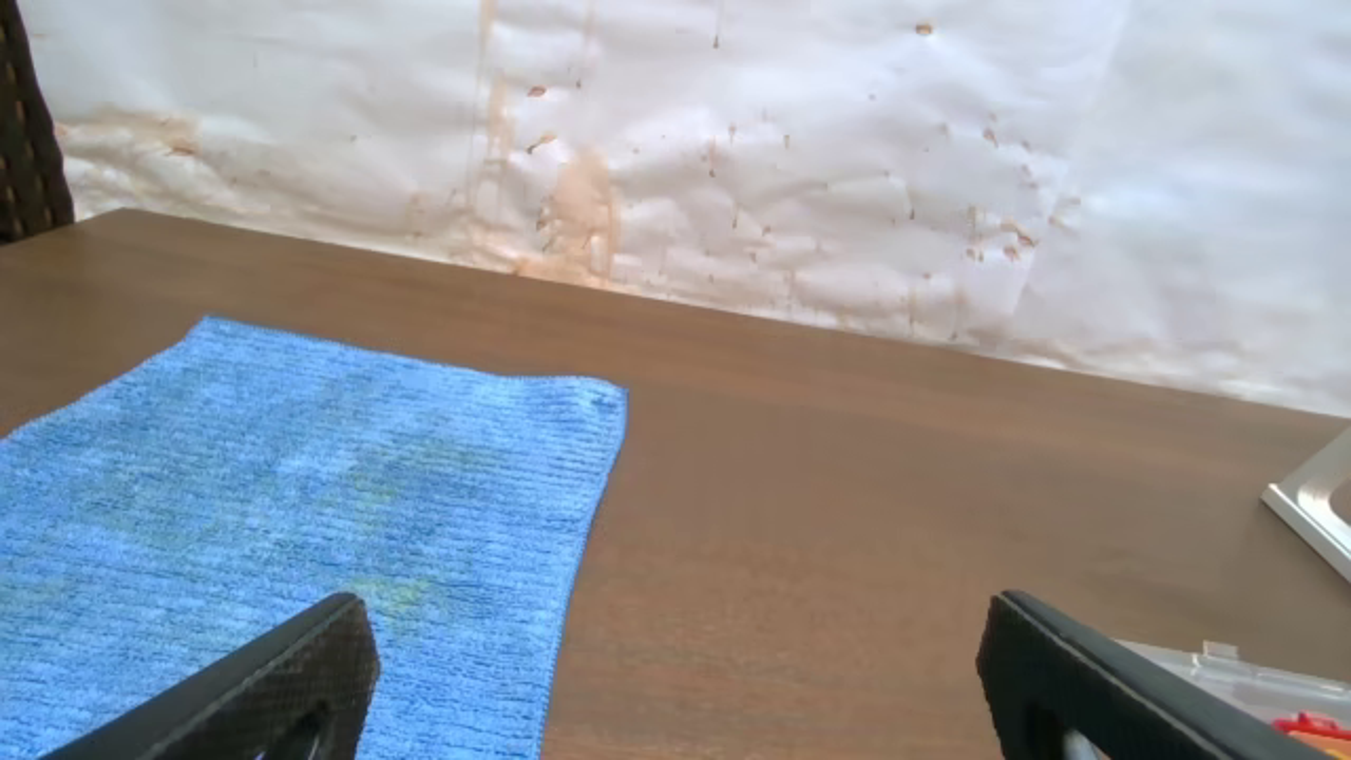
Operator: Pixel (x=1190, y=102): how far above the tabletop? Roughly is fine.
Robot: It's 9in up.
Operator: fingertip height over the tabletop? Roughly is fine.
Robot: The tips are 7in up.
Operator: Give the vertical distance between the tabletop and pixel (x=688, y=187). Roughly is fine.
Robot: Its height is 4in.
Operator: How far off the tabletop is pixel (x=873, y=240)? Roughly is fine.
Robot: It's 3in up.
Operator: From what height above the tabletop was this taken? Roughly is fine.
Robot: The camera is at 10in.
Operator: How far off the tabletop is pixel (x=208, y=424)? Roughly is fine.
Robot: It's 0in up.
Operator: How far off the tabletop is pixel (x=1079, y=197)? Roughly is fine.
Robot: It's 6in up.
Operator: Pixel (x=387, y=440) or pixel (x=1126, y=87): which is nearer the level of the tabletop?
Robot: Pixel (x=387, y=440) is lower.
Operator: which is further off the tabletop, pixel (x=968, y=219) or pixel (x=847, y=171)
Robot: Pixel (x=847, y=171) is higher.
